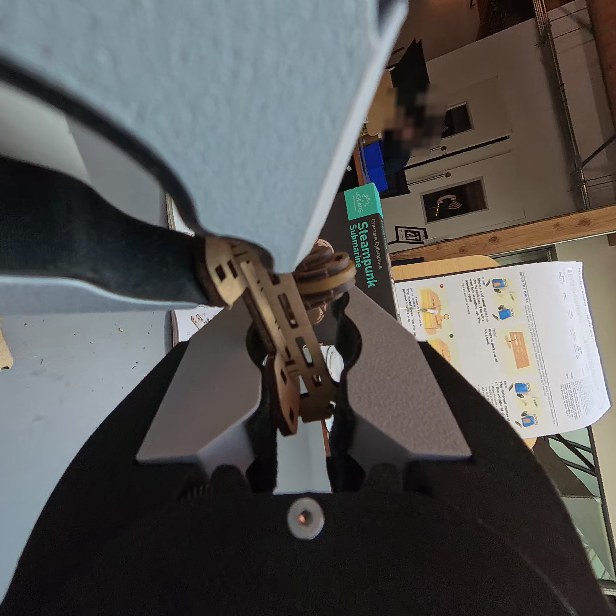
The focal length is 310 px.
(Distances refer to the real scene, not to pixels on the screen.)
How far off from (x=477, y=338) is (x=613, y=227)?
2705mm

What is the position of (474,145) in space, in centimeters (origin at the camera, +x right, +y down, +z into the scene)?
(232.2, -226.7, 424.2)

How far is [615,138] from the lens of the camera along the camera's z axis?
320.0cm

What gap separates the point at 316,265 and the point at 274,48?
0.063m

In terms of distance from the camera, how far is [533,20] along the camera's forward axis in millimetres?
3912

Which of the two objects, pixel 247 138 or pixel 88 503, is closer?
pixel 247 138

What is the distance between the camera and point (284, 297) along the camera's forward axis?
8.5 centimetres

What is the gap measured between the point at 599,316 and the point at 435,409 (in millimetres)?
4500

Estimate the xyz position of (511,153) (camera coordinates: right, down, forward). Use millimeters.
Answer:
(2724, -2076, 4076)

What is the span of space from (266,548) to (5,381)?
0.189 metres

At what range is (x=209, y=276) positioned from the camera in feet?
0.202

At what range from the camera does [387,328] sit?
99 mm

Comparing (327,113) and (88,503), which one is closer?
(327,113)

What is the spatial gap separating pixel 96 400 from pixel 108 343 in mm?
38

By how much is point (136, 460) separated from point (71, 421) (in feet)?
0.549

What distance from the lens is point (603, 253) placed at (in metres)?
3.301

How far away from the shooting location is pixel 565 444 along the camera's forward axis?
3.716 m

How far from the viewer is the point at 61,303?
0.046 m

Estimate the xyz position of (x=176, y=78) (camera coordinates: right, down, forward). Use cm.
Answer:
(-1.1, -1.9, 2.6)

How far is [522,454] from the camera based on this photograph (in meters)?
0.064
